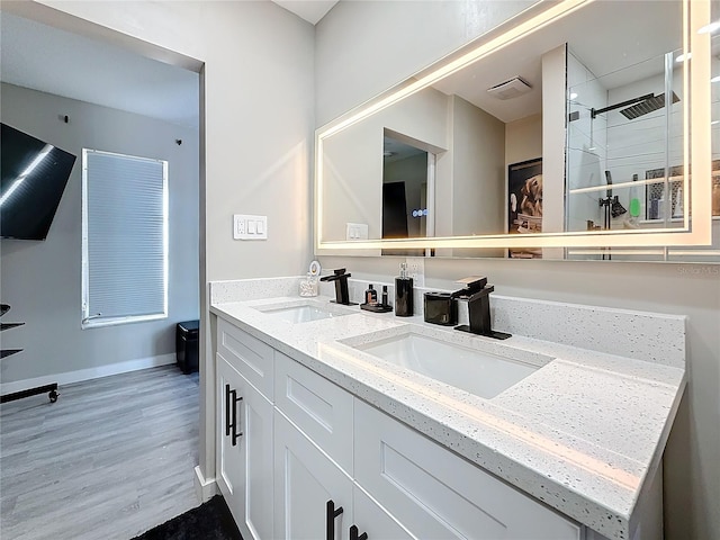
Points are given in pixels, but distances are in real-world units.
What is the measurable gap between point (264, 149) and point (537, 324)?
1.48m

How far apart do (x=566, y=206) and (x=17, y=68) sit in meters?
3.61

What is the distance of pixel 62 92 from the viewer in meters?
2.69

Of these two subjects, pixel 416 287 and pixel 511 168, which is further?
pixel 416 287

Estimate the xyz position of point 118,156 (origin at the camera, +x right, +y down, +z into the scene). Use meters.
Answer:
(-2.31, -1.08, 3.06)

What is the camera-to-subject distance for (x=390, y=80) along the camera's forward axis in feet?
4.62

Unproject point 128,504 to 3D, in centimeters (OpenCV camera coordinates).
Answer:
(-108, 109, 149)

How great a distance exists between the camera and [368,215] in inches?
62.1

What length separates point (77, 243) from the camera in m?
2.86

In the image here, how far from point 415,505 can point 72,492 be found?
1.98 metres

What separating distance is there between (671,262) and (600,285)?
14 cm

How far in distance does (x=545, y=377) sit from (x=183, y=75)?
9.92 feet

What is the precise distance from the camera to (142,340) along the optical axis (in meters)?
3.23

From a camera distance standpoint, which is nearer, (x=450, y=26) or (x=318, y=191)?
(x=450, y=26)

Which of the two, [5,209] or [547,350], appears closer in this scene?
[547,350]

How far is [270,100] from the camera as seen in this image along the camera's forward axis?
1.69 m

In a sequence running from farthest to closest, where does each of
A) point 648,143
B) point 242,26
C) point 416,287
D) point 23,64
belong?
1. point 23,64
2. point 242,26
3. point 416,287
4. point 648,143

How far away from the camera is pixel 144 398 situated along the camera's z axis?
2.59m

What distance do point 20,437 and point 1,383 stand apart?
2.96 feet

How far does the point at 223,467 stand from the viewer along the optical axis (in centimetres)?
143

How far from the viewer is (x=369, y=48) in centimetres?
150

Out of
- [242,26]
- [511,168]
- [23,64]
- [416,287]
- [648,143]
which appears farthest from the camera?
[23,64]

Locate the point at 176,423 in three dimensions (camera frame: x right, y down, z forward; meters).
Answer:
(-1.27, 1.06, 2.21)
